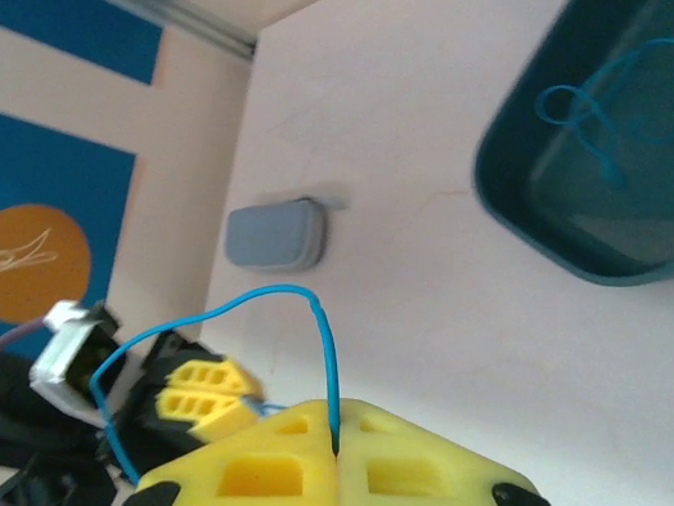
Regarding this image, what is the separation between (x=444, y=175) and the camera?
0.481 meters

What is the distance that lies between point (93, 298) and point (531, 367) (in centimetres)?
60.6

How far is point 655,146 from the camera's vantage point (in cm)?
34.8

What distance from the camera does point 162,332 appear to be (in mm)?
368

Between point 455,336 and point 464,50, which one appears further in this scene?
point 464,50

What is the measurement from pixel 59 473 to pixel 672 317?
1.437 ft

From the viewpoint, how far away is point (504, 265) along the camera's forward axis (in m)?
0.418

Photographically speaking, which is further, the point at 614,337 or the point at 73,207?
the point at 73,207

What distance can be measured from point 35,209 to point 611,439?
27.67 inches

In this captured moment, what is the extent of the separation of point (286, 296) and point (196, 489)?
56.9cm

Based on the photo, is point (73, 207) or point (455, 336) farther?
point (73, 207)

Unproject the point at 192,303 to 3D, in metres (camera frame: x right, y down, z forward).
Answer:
(-0.238, 0.082, 0.828)

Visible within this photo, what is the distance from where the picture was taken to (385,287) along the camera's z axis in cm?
51.1

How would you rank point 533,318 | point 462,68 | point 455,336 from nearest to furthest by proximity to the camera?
point 533,318, point 455,336, point 462,68

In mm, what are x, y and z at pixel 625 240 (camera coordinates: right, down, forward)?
(200, -9, 351)

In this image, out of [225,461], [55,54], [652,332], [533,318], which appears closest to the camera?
[225,461]

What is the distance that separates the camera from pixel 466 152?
0.468 metres

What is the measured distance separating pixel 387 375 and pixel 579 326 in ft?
0.613

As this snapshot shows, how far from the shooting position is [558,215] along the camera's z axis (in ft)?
1.278

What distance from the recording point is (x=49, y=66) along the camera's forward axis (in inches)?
26.62

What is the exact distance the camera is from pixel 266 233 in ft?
2.018

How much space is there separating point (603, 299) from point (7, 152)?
705 millimetres

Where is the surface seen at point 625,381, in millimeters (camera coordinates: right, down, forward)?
(192, 85, 337)
